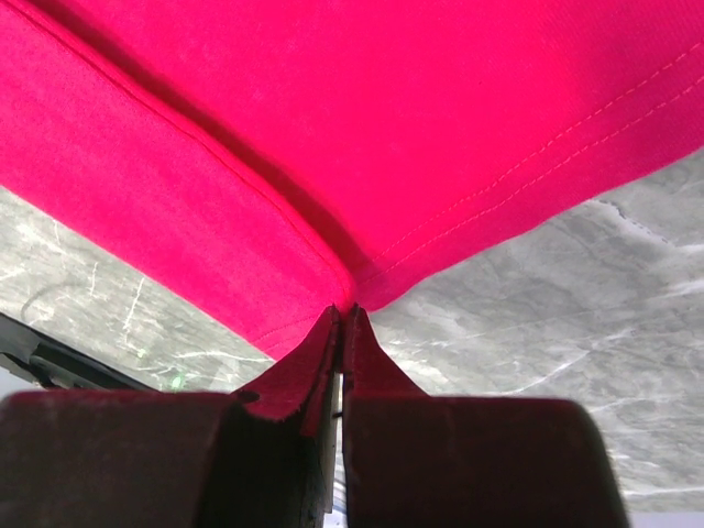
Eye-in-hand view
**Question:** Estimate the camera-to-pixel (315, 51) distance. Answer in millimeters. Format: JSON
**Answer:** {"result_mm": 102}

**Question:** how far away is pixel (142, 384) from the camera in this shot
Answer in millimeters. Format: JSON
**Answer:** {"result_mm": 322}

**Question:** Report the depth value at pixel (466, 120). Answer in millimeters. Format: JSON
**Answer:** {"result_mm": 105}

